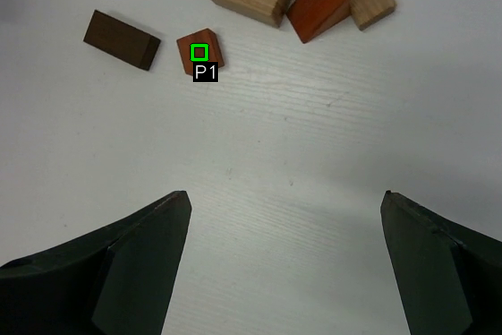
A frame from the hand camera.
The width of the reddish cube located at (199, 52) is 3.3cm.
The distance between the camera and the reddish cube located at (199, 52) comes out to 27.8cm.
